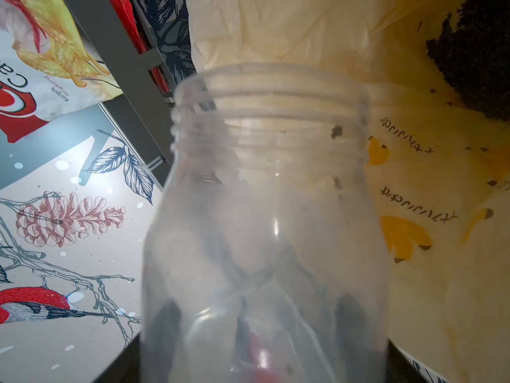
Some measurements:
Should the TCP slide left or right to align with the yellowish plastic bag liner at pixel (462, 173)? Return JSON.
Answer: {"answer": "right"}
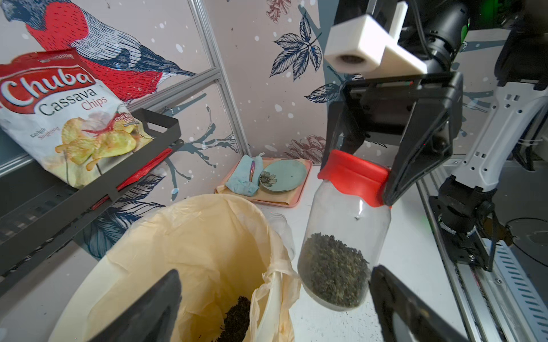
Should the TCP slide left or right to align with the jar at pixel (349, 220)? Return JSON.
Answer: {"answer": "right"}
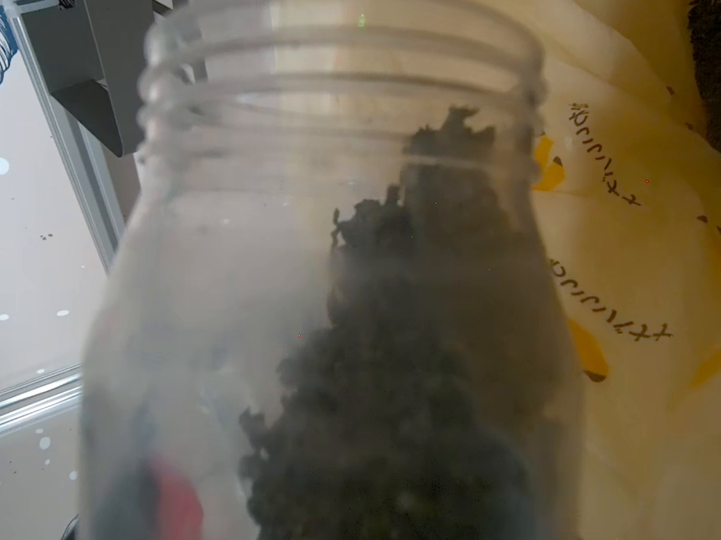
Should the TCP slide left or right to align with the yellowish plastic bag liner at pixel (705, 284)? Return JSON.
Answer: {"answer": "right"}
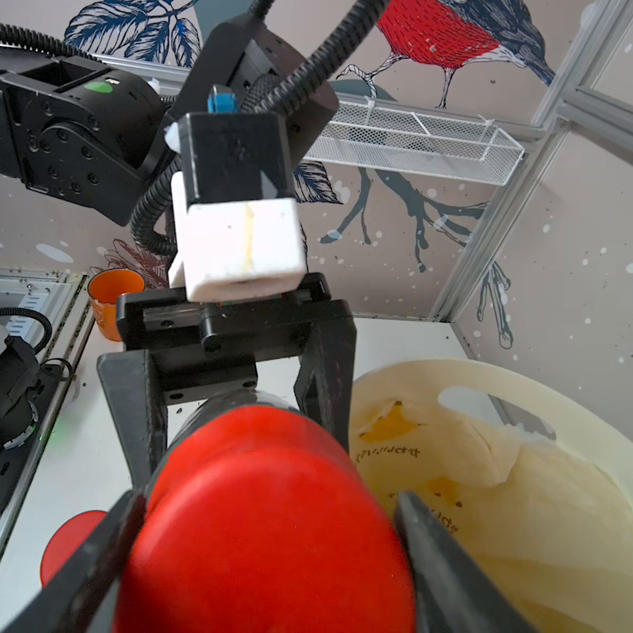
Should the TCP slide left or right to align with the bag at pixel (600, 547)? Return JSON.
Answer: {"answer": "right"}
